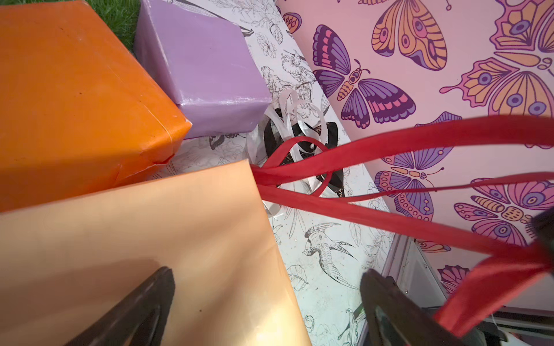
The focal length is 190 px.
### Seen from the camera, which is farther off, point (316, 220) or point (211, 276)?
point (316, 220)

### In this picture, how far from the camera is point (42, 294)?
approx. 7.8 cm

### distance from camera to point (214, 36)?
approx. 25.1 cm

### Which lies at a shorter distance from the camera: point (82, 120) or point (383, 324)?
point (383, 324)

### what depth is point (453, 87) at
approx. 40.9 cm

